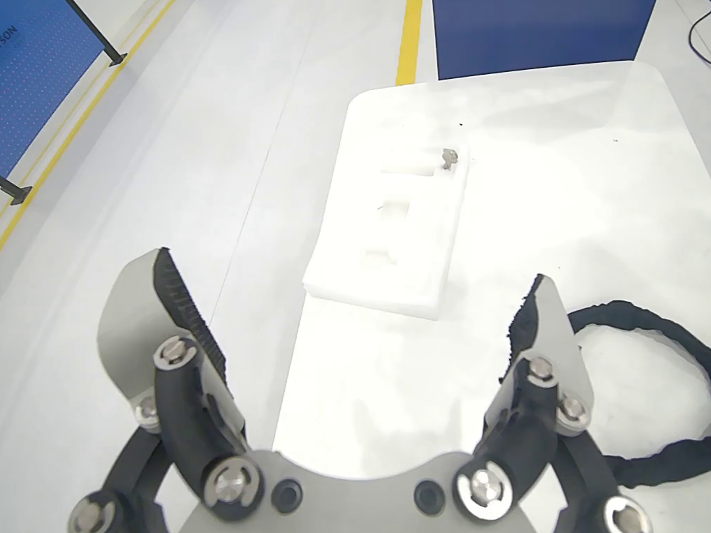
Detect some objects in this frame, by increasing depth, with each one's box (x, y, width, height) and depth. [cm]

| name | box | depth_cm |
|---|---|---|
| small metal part | [557, 386, 34, 49] | 7.9 |
| white foam tray | [303, 143, 167, 176] | 50.3 |

